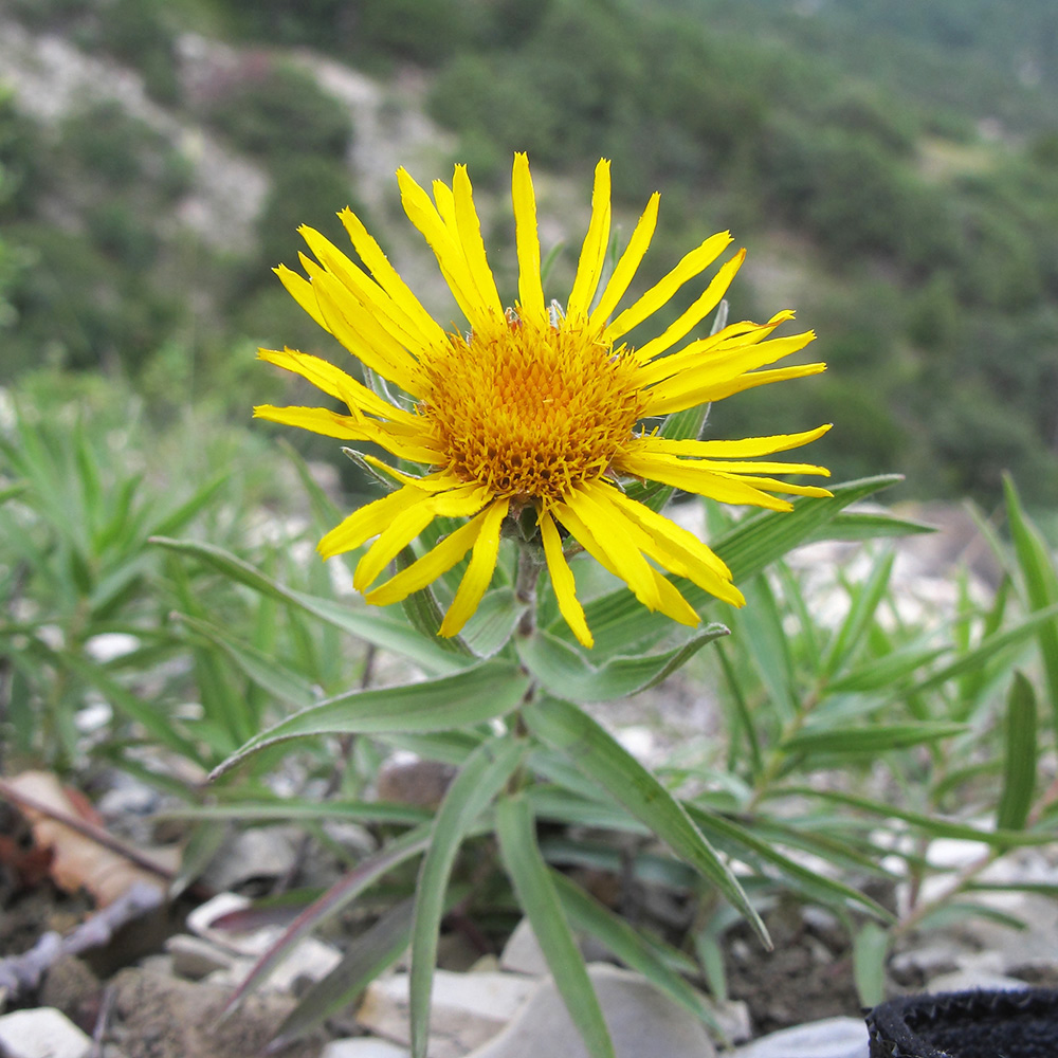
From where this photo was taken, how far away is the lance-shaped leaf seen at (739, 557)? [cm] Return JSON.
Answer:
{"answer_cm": 11.8}
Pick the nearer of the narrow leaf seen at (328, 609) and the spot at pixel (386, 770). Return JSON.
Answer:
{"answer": "narrow leaf seen at (328, 609)"}
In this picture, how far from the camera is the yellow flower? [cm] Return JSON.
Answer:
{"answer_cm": 10.3}
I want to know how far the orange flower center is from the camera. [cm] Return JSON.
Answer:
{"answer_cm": 10.3}
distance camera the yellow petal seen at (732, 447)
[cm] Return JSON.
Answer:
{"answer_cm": 10.1}
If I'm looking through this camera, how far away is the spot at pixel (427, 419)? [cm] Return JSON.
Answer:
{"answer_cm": 10.5}
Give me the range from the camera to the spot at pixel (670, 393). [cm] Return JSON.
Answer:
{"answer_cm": 10.5}
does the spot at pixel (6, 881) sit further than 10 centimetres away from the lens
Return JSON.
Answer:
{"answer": true}
